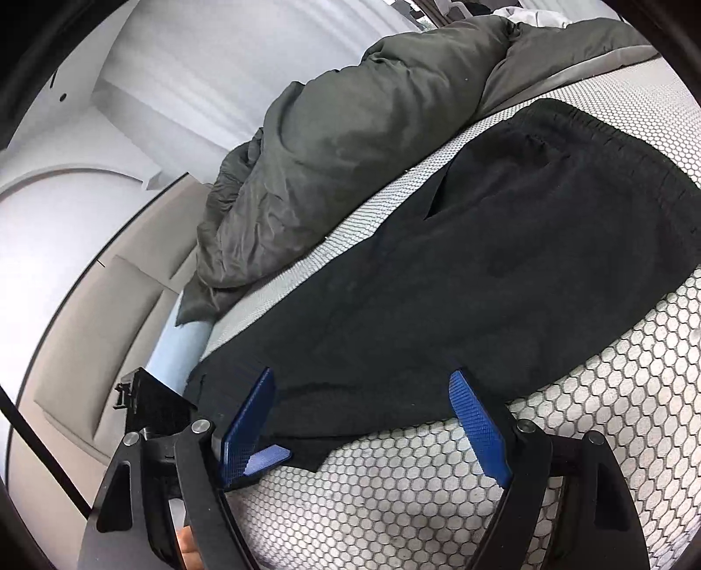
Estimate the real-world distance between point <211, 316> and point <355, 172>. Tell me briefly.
Estimated: 0.704 m.
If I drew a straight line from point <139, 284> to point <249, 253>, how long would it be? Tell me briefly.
It's about 0.917 m.
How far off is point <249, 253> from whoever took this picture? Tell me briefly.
Approximately 0.628 m.
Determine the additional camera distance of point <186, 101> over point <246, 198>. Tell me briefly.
It's 0.501 m farther away.
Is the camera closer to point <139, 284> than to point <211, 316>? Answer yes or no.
no
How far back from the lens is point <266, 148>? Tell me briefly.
Roughly 0.502 m.
